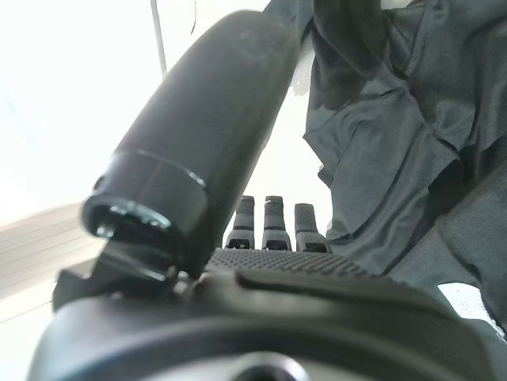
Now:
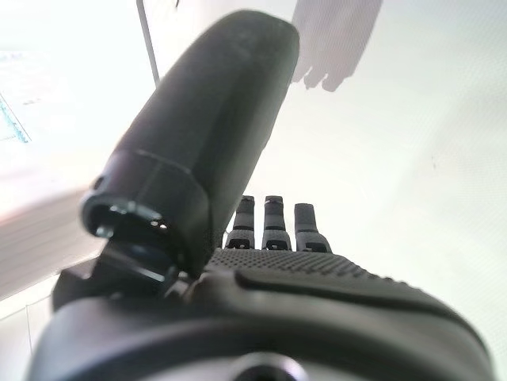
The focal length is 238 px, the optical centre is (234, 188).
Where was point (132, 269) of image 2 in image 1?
on the gripper
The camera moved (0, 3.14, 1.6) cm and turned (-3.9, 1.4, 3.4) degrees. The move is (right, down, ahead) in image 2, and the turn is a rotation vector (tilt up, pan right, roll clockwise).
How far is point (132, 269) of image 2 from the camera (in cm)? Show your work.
Same point in image 1: it moves with the camera, so can't triangulate
Depth ≈ 4.4 cm
